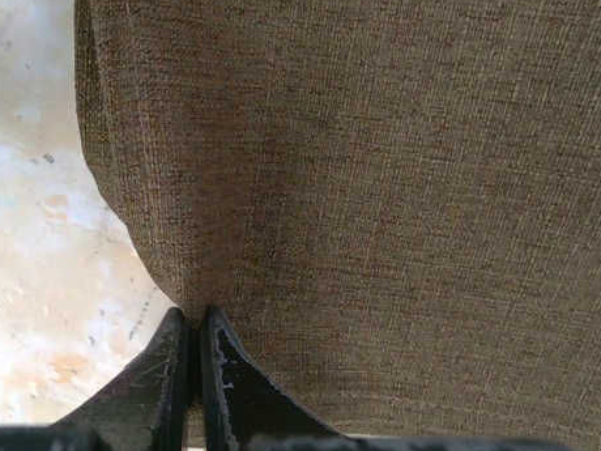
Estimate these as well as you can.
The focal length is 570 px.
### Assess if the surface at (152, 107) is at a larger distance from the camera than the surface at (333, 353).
No

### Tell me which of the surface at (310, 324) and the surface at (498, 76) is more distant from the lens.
The surface at (310, 324)

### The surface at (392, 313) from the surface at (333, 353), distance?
2.1 centimeters

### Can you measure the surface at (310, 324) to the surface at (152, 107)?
7.4 centimeters

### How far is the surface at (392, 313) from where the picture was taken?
16.1 centimeters

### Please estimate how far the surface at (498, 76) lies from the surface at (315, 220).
5.4 centimeters

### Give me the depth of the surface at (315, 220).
15.2 centimeters

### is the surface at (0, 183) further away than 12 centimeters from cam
Yes

